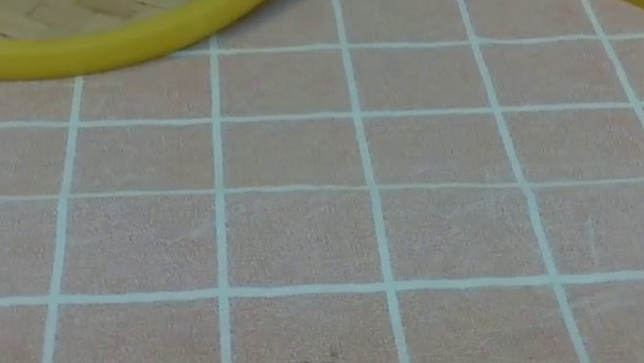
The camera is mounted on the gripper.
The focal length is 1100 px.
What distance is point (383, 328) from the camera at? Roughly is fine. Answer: about 12 in
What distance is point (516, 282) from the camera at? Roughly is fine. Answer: about 13 in
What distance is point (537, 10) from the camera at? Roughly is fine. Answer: about 17 in
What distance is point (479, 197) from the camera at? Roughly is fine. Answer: about 14 in
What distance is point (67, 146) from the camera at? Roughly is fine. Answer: about 14 in
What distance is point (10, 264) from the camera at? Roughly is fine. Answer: about 12 in
